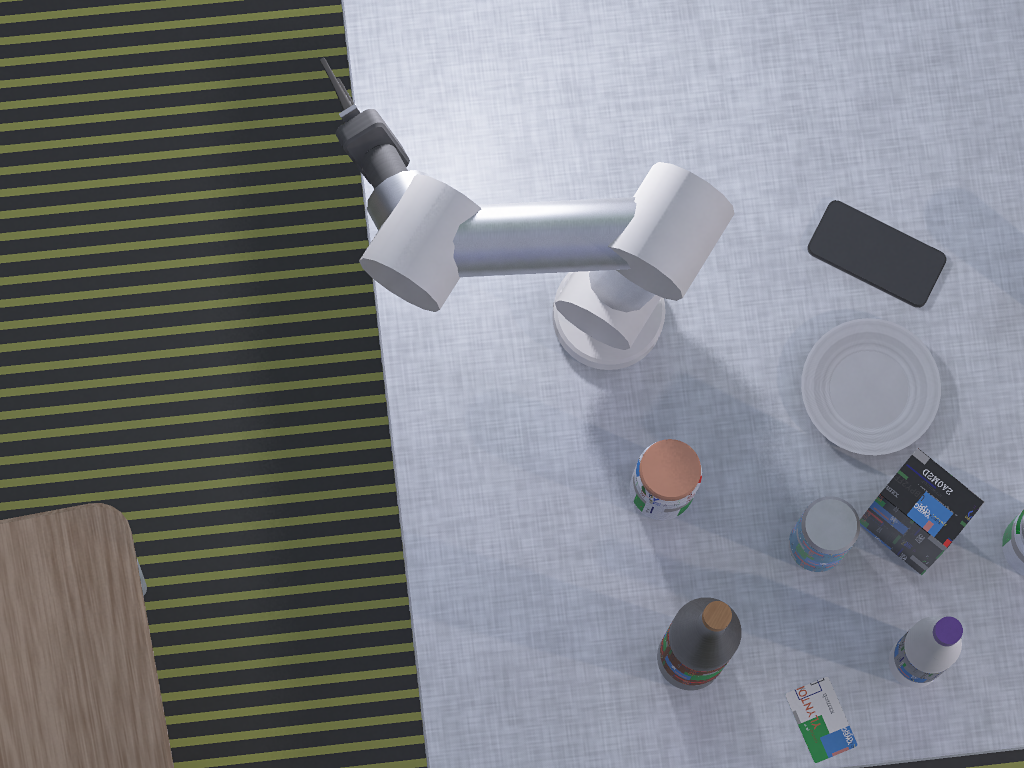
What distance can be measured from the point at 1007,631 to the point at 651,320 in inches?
21.29

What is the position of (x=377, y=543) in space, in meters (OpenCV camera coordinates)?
(-0.178, 0.212, 4.540)

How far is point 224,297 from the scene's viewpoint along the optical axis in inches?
181.36

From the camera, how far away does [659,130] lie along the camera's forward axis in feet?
13.23

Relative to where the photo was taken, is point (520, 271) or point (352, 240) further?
point (352, 240)

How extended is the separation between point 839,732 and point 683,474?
350mm

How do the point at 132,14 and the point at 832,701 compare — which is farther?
the point at 132,14

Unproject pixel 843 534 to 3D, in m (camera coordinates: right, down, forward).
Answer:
(0.369, 0.167, 3.808)

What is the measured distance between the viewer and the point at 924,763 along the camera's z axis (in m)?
4.51

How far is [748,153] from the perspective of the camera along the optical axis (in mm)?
4030

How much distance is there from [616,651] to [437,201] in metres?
0.64

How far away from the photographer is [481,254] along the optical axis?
3530 mm

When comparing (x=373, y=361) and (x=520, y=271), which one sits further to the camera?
(x=373, y=361)

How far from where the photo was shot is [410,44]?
4042 millimetres

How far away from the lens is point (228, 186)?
464.2 centimetres

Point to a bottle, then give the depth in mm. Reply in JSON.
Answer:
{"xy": [926, 651], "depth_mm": 3737}

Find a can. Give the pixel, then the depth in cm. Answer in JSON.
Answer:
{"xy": [824, 534], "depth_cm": 380.7}

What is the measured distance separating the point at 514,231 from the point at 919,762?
4.251 feet

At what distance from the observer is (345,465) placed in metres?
4.56
